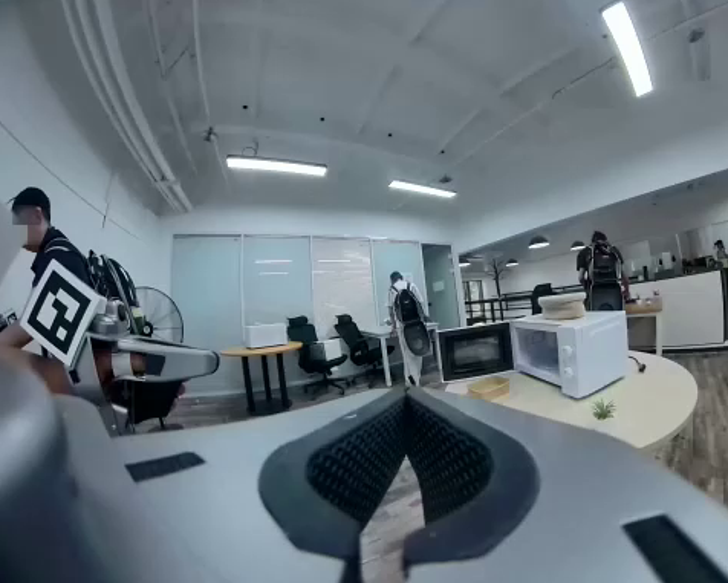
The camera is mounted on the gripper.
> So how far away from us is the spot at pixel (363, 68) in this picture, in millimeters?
~2064 millimeters
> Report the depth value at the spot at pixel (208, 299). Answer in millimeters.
~3314 millimeters
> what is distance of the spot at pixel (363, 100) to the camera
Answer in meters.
~2.562 meters
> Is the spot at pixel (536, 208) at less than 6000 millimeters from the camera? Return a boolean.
true
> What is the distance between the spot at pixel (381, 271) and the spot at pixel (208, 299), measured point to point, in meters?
~2.946 meters
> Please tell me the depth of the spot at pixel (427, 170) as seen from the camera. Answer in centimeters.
~401.9 centimeters
